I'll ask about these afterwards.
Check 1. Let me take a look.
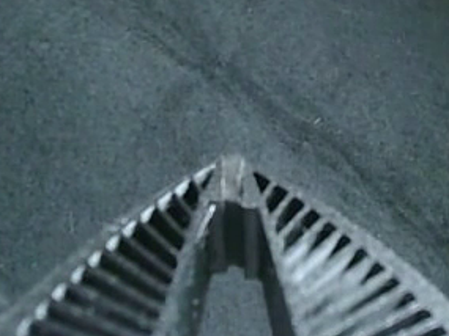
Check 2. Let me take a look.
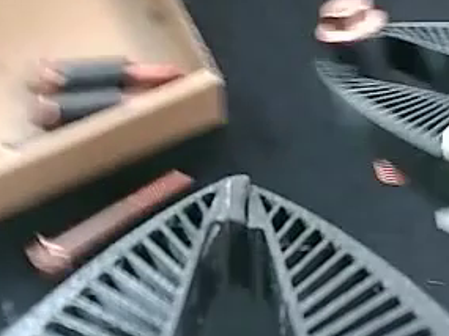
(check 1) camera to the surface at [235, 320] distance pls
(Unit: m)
0.204
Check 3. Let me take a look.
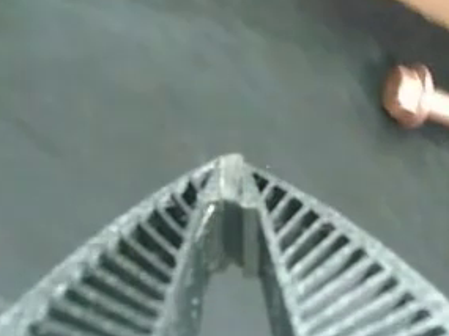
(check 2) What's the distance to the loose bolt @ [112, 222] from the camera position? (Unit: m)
0.348
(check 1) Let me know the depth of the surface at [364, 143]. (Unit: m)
0.248
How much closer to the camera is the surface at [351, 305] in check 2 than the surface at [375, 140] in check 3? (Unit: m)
0.138
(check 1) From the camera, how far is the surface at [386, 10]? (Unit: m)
0.275
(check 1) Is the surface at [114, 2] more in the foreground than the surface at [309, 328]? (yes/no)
No
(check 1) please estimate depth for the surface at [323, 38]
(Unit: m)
0.260
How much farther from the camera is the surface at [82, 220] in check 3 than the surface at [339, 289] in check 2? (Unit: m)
0.114
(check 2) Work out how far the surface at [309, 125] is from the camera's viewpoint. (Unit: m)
0.373
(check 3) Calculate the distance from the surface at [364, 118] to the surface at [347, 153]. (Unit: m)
0.013
